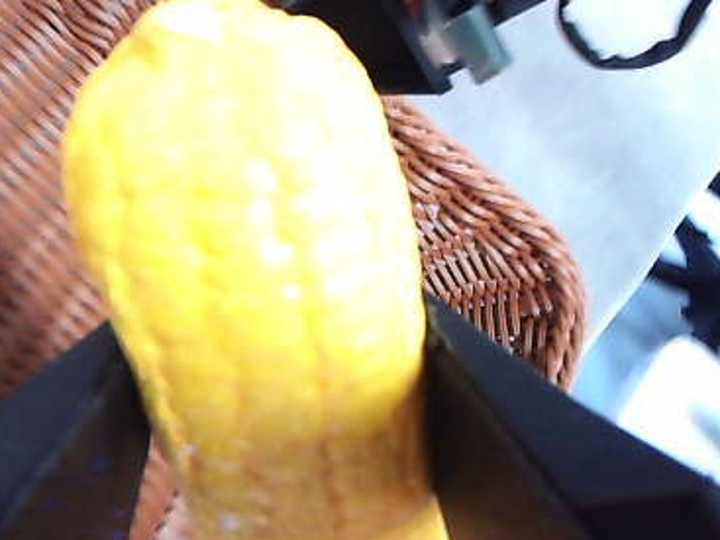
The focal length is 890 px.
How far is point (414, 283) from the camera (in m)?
0.106
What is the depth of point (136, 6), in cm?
33.9
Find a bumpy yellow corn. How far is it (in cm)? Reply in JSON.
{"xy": [242, 260], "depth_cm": 9.1}
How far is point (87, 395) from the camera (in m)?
0.091
